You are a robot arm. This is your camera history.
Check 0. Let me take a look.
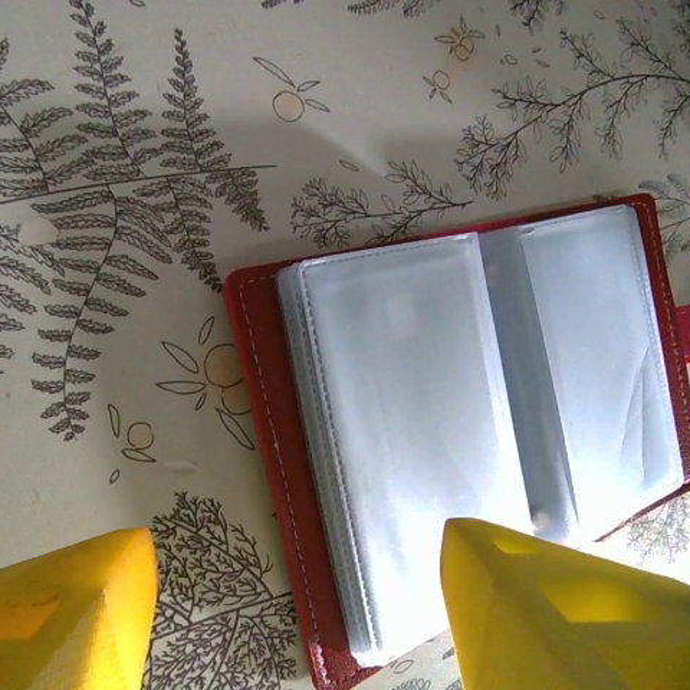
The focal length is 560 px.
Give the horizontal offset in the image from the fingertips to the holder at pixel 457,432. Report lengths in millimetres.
41 millimetres right

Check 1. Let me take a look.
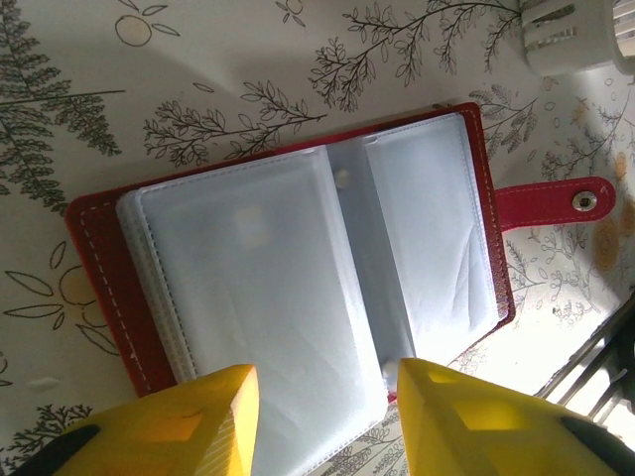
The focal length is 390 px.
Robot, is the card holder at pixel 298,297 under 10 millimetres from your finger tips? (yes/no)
no

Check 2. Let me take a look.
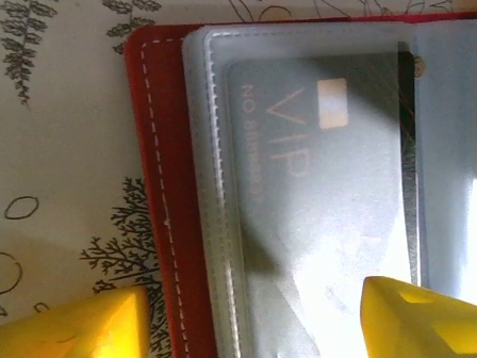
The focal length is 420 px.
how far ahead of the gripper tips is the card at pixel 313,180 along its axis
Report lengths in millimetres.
13 millimetres

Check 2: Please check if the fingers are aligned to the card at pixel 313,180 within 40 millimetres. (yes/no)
yes

